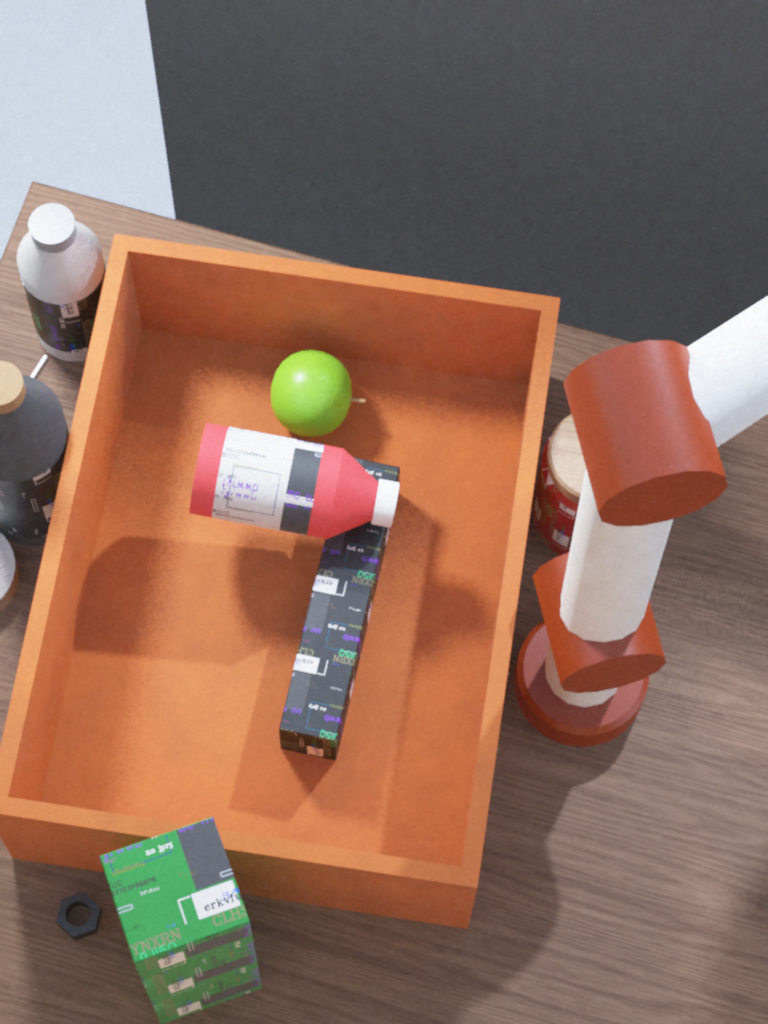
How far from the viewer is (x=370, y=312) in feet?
5.205

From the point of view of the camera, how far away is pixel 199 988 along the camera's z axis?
56.14 inches

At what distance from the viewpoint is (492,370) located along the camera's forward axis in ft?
5.384

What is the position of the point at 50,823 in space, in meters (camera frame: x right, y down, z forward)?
(-0.202, 0.189, 1.417)

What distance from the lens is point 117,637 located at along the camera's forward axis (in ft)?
5.183

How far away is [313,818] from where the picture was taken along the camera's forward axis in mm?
1535

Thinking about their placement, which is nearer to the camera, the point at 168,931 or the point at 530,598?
the point at 168,931

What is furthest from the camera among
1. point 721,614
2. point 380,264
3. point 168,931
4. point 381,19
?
point 380,264

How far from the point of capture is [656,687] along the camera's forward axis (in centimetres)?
157.5

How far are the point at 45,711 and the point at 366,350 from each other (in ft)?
1.135

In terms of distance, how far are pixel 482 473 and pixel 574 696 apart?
7.55 inches

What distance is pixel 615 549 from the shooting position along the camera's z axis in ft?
4.152

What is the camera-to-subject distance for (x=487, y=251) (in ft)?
7.067

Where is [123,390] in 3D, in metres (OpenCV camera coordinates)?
(-0.181, -0.084, 1.624)

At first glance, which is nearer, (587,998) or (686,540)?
(587,998)

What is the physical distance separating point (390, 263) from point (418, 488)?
0.647 m

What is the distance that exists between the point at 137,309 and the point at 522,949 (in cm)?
51.3
